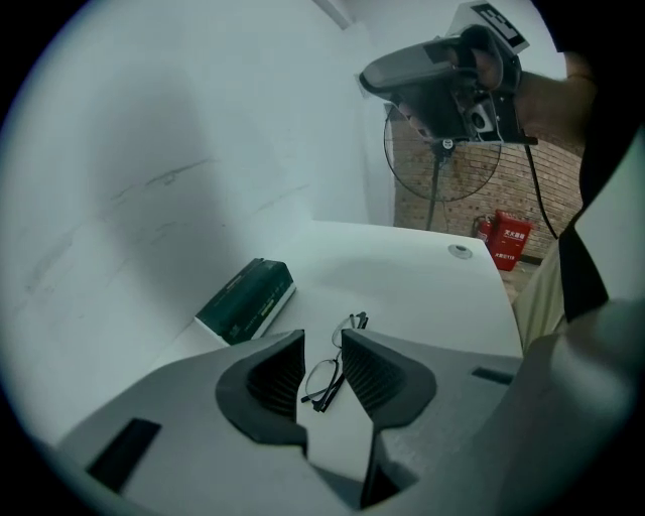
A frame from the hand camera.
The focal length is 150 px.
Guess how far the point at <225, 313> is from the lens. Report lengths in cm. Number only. 18.0
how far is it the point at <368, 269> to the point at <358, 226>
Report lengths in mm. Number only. 224
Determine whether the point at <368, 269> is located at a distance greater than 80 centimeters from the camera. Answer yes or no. no
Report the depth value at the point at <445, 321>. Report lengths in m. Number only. 0.191
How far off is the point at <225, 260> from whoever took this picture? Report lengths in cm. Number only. 33.8
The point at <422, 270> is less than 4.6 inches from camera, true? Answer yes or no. no
